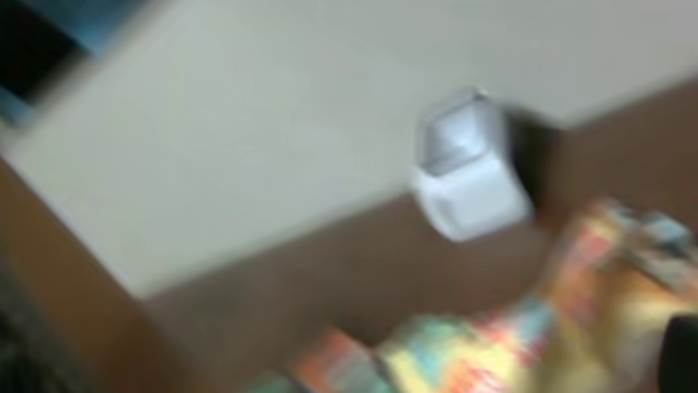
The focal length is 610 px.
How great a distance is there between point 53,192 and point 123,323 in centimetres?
26.4

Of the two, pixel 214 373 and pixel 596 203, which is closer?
pixel 596 203

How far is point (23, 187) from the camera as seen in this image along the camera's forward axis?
110.5 cm

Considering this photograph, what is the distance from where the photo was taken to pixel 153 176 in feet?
3.054

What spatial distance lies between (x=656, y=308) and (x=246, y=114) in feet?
1.896

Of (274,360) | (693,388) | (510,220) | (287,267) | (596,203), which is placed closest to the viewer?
(693,388)

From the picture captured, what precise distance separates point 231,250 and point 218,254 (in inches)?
1.25

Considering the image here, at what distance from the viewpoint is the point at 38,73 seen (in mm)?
935

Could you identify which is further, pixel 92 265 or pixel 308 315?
pixel 92 265

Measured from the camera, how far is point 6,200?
3.538ft

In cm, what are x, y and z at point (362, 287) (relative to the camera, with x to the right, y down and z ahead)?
(1.3, 9.3, 62.5)

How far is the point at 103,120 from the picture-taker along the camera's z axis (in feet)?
2.966

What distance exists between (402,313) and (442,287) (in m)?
0.041

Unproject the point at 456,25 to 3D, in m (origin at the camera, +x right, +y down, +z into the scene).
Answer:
(0.111, -0.176, 0.613)

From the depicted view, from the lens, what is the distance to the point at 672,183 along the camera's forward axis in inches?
17.80

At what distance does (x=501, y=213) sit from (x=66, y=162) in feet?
2.522

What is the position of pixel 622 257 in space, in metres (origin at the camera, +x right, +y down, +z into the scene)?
(0.138, 0.031, 0.309)

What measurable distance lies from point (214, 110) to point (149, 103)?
0.111 meters

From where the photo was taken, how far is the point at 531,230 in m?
0.518

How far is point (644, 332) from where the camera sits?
0.324 meters

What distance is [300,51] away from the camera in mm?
700

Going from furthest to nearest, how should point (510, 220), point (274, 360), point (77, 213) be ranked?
point (77, 213) → point (274, 360) → point (510, 220)

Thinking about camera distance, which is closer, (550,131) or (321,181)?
(550,131)
